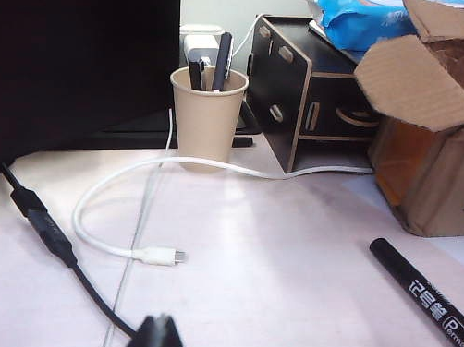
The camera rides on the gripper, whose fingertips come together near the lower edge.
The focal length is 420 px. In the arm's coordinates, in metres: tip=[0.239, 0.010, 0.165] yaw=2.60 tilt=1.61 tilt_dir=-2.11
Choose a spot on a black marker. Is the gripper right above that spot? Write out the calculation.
Black marker: pixel (430, 301)
Spot straight below the gripper: below the image
Gap right in the image ≈ 0.169 m
Gap up in the image ≈ 0.146 m
Image right, in the arm's axes = (cos(yaw), sin(yaw)) = (cos(2.60), sin(2.60)) = (-0.857, 0.516)
Image up, in the arm's axes = (-sin(yaw), cos(yaw)) = (-0.516, -0.857)
Move = gap right × image right + gap up × image up = 0.169 × (-0.857, 0.516) + 0.146 × (-0.516, -0.857) = (-0.220, -0.038) m
Goal = tip + move = (0.239, 0.010) + (-0.220, -0.038) = (0.019, -0.028) m
Length of the move = √((-0.220)² + (-0.038)²) = 0.223 m
Lined up (within 0.02 m)? 0.223 ≥ 0.02, so no
